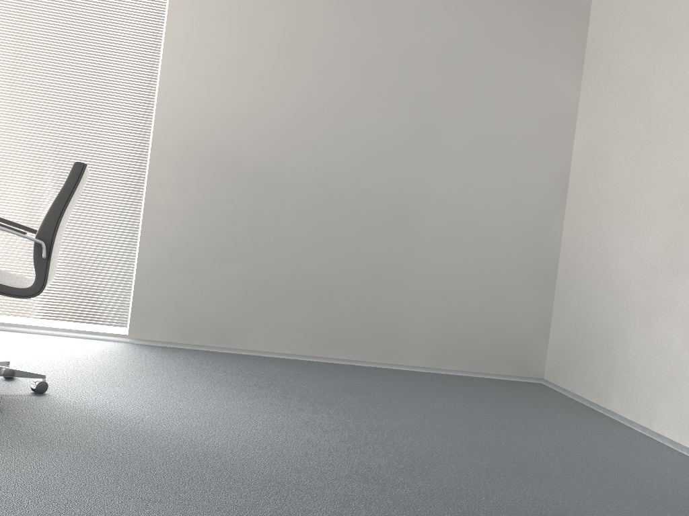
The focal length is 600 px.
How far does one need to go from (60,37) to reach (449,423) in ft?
11.8

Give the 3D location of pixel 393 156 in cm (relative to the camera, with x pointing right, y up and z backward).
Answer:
(36, 75, -438)

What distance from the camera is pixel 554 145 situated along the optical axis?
4.56 metres

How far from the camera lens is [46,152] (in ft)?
13.5

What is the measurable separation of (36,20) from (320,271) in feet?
8.54

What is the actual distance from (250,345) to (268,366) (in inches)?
15.7

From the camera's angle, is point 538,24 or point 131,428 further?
point 538,24

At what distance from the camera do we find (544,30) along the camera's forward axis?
4523 millimetres

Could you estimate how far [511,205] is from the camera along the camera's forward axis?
452cm

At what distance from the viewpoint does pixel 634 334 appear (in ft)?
11.8

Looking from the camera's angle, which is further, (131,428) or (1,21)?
(1,21)

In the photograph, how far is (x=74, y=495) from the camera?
1.74m

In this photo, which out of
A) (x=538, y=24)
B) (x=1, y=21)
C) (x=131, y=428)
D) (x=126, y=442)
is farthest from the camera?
(x=538, y=24)

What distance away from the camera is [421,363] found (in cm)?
445

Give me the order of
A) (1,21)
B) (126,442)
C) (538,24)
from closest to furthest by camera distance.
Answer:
(126,442)
(1,21)
(538,24)

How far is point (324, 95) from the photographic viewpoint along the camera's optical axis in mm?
4301

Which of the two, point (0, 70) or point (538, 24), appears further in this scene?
point (538, 24)

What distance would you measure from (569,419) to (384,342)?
142 cm

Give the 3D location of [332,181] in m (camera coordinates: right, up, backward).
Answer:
(-0.09, 0.56, -4.32)

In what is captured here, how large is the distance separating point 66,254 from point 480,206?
3.00 metres

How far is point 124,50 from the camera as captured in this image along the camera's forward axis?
13.7 feet

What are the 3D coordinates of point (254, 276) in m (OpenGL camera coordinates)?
(-0.64, -0.13, -4.26)

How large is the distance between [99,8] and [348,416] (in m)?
3.27
